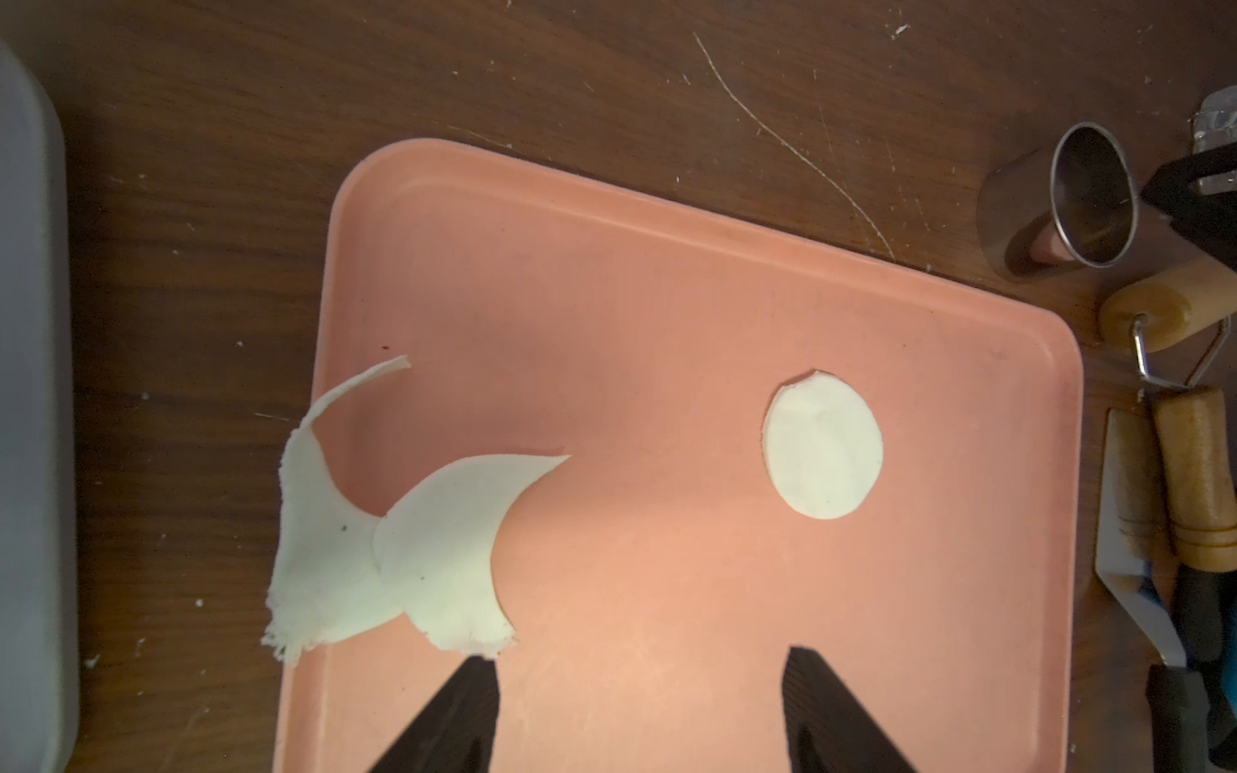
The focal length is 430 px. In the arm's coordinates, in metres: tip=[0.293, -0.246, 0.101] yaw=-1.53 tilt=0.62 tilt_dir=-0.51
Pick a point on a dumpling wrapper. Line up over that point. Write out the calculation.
Dumpling wrapper: at (824, 449)
Going straight down, the gripper lands at: (547, 558)
Gap right in the image ≈ 0.135 m
Gap up in the image ≈ 0.038 m
Image right, in the arm's axes = (cos(yaw), sin(yaw)) = (cos(-1.53), sin(-1.53)) = (0.041, -0.999)
Image up, in the arm's axes = (-sin(yaw), cos(yaw)) = (0.999, 0.041)
Move = gap right × image right + gap up × image up = 0.135 × (0.041, -0.999) + 0.038 × (0.999, 0.041) = (0.043, -0.133) m
Goal = tip + move = (0.293, -0.246) + (0.043, -0.133) = (0.336, -0.379) m
Distance to move = √(0.043² + (-0.133)²) = 0.140 m
Already lined up (within 0.02 m)? 0.140 ≥ 0.02, so no
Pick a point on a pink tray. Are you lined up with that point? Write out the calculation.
Pink tray: at (669, 281)
Going straight down, the gripper lands at: (547, 558)
Gap right in the image ≈ 0.053 m
Gap up in the image ≈ 0.108 m
Image right, in the arm's axes = (cos(yaw), sin(yaw)) = (cos(-1.53), sin(-1.53)) = (0.041, -0.999)
Image up, in the arm's axes = (-sin(yaw), cos(yaw)) = (0.999, 0.041)
Move = gap right × image right + gap up × image up = 0.053 × (0.041, -0.999) + 0.108 × (0.999, 0.041) = (0.110, -0.049) m
Goal = tip + move = (0.293, -0.246) + (0.110, -0.049) = (0.403, -0.295) m
Distance to move = √(0.110² + (-0.049)²) = 0.120 m
Lined up (within 0.02 m)? 0.120 ≥ 0.02, so no
